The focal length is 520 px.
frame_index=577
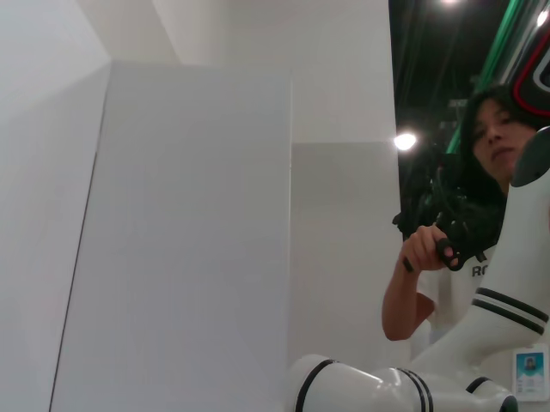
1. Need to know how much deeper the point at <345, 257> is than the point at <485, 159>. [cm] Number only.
70.9
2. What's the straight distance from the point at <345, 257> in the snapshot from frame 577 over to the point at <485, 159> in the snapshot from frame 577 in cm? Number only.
79.3
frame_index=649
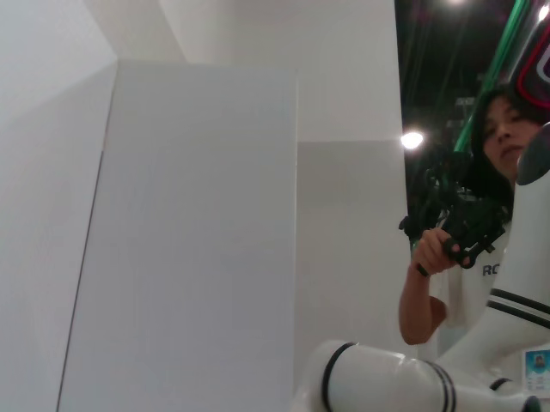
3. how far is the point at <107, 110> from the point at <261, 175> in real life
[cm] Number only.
35.1
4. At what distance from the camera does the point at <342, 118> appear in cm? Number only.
222.2
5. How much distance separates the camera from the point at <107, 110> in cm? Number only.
109.7
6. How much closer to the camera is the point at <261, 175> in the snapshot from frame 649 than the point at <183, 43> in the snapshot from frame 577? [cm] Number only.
80.4
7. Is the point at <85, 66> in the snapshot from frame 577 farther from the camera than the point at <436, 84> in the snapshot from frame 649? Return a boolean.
False
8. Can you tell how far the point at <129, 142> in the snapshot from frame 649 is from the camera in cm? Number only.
107.4
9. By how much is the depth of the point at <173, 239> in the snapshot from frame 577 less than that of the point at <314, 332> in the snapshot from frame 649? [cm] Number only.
76.9
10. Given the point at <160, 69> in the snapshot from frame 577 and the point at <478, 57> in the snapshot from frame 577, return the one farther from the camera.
point at <478, 57> in the snapshot from frame 577
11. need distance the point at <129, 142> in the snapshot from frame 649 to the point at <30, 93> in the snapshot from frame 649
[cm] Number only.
26.2
